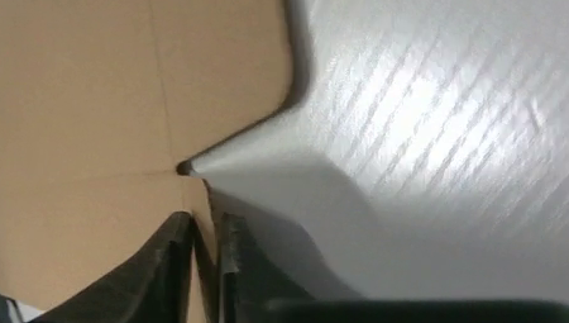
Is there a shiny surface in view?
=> Yes, on the right.
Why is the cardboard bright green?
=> It isn't green; it's brown.
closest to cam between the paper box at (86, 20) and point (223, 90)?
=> point (223, 90)
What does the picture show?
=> A close-up of brown cardboard with a folded flap, held near dark gripper parts over a shiny grey surface.
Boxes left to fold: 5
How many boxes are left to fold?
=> There are 5 boxes left to fold.
